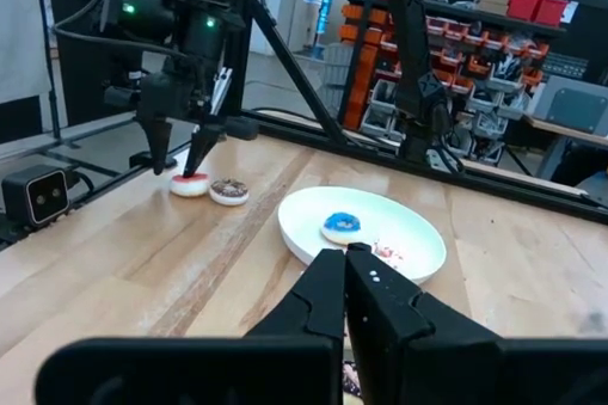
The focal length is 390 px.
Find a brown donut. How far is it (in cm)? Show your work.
Location: (233, 189)
Endpoints: (212, 187), (246, 187)
Size in pixels = 246 − 212 = 34 px
True size ≈ 4.4 cm
Depth = focal length × true size ÷ size in pixels = 390 × 4.4 ÷ 34 = 50.5 cm
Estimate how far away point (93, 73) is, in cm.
252.9
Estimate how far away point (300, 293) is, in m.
0.073
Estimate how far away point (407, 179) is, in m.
0.674
